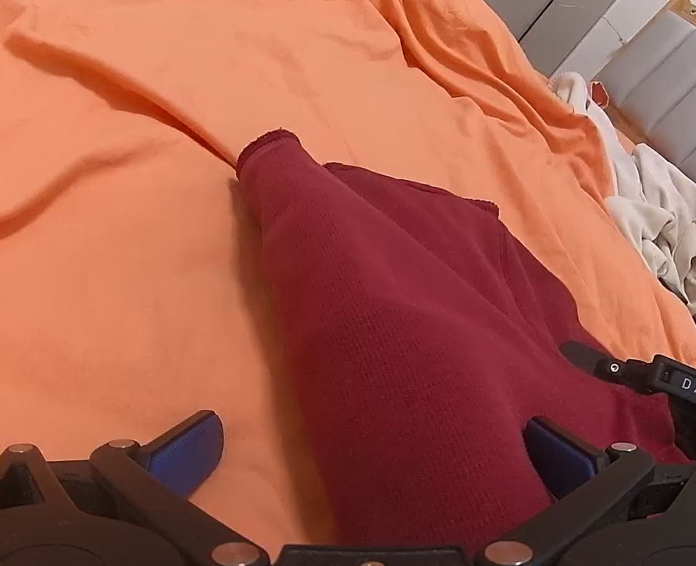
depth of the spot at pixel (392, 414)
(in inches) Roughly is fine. About 5 in
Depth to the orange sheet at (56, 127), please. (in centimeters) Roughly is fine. About 20 cm
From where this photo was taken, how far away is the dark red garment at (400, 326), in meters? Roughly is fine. About 0.14 m
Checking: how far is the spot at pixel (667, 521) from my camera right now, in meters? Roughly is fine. About 0.06 m
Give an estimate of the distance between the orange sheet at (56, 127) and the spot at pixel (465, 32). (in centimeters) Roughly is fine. About 68 cm
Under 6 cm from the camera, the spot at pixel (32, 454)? No
